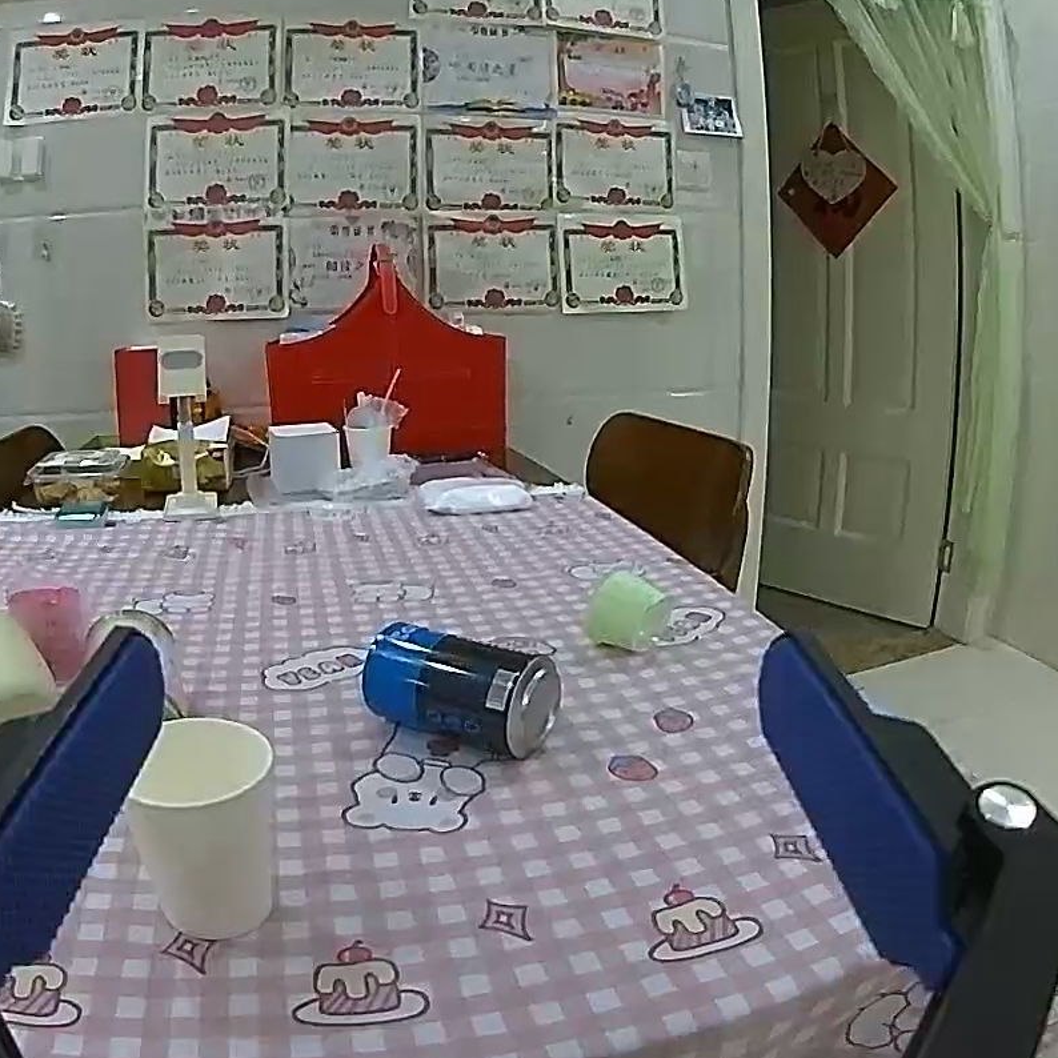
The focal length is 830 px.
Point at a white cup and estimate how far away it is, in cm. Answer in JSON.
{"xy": [197, 874], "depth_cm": 29.2}
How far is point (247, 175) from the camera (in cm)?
151.3
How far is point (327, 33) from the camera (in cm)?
150.8
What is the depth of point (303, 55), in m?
1.503
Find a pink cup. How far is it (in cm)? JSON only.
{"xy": [49, 616], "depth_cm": 53.5}
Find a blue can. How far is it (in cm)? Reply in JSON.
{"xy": [435, 682], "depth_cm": 47.8}
